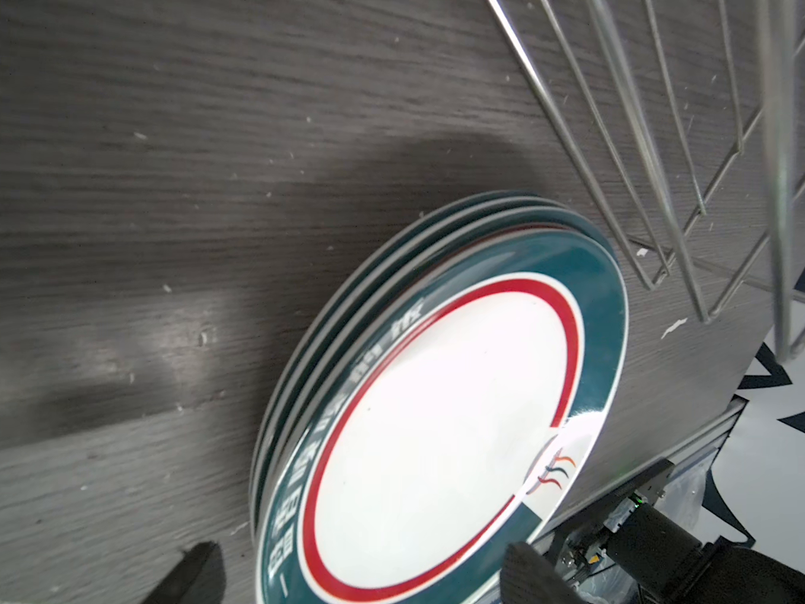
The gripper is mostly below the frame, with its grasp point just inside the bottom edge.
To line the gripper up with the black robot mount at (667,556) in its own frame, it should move 27.8 cm right and 23.2 cm down.
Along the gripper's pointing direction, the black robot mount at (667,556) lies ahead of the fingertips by 17.1 cm.
